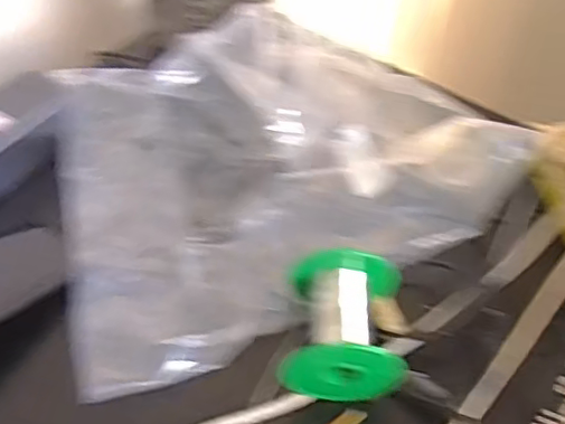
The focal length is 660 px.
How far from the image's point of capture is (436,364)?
1.595 ft

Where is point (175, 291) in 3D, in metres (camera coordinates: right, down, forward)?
(-0.071, 0.053, 0.464)

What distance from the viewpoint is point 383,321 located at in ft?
1.491

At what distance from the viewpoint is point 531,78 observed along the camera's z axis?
1.002m

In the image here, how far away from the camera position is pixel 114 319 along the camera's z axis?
0.454m

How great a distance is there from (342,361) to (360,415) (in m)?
0.043

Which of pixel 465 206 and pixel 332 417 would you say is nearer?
pixel 332 417

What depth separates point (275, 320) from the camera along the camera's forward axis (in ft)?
1.485

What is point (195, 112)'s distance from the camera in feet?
1.929

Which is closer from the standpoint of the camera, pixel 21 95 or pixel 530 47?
pixel 21 95

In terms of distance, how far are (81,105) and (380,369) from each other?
325 mm

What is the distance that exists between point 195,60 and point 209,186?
0.349 feet

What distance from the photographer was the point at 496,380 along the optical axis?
0.410 metres

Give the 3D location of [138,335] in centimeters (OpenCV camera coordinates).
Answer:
(-9.3, 7.9, 45.2)

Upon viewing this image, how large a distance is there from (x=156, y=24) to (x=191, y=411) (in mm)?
368

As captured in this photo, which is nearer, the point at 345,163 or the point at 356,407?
the point at 356,407

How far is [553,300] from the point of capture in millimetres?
391

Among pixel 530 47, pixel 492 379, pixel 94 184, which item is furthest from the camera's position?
pixel 530 47

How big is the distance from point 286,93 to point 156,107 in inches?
4.43

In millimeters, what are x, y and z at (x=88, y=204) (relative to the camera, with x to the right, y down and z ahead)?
(-145, -7, 520)

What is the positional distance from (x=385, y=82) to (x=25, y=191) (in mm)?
309

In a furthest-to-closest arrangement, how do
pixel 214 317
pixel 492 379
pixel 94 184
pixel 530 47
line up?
pixel 530 47, pixel 94 184, pixel 214 317, pixel 492 379

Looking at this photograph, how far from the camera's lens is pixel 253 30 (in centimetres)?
57.6
